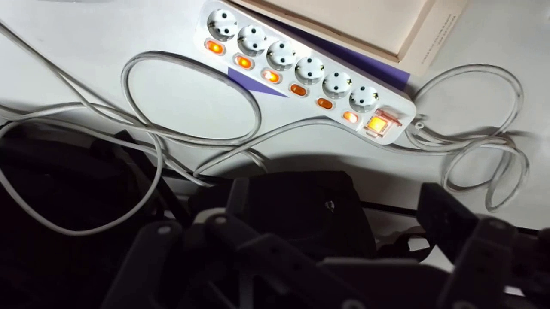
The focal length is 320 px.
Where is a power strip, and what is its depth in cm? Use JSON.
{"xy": [260, 50], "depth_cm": 42.6}
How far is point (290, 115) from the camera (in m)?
0.499
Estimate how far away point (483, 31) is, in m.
0.408
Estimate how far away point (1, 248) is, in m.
0.430
